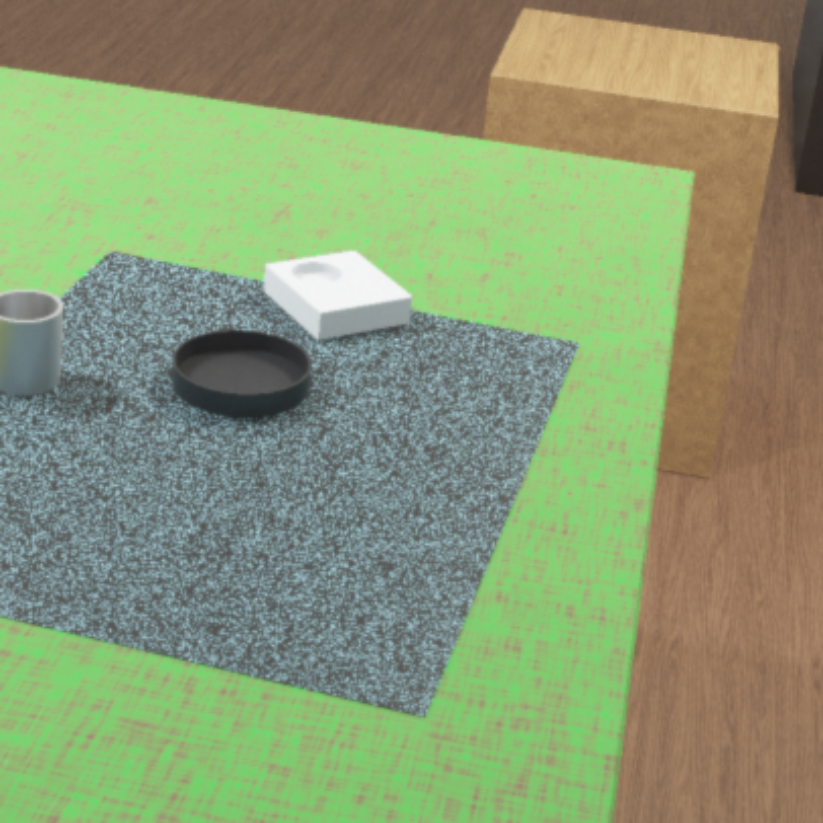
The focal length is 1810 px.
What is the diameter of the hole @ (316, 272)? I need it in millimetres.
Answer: 36 mm
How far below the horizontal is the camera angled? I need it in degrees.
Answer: 29°
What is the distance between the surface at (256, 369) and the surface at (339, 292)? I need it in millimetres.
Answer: 106 mm
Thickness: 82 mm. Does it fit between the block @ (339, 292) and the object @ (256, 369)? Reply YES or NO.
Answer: NO
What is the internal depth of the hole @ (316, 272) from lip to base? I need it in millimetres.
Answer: 8 mm
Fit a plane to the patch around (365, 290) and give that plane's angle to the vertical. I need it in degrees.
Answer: 90°
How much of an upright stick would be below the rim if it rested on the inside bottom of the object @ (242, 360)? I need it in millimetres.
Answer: 13 mm
